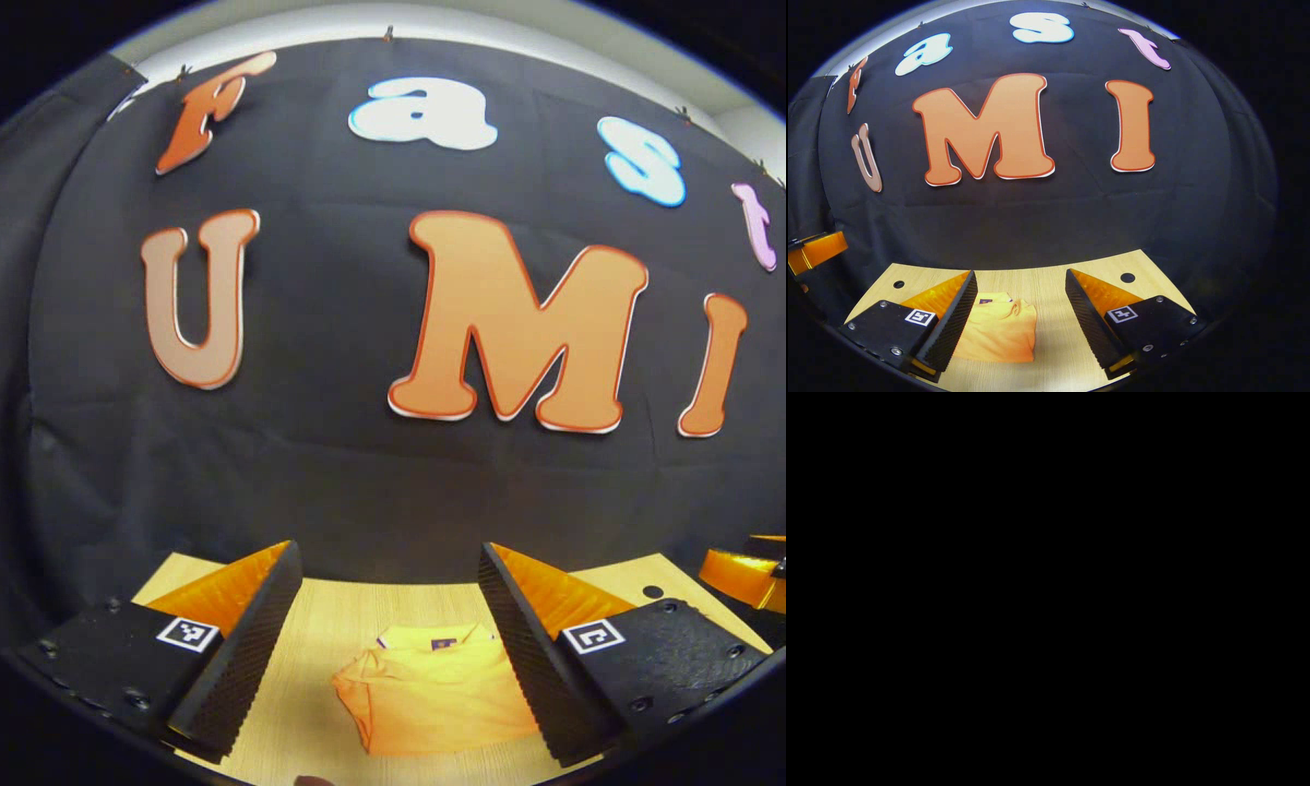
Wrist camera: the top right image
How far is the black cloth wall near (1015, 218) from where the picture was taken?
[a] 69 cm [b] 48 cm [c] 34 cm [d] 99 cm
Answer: [b] 48 cm
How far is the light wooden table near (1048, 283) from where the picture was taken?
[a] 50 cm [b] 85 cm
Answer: [a] 50 cm
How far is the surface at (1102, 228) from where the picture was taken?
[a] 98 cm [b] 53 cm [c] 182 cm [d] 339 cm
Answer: [b] 53 cm
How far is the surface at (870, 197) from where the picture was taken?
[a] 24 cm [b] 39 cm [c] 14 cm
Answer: [b] 39 cm
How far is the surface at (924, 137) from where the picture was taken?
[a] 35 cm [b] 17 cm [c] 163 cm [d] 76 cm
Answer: [a] 35 cm
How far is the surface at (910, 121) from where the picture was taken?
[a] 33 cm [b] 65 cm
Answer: [a] 33 cm
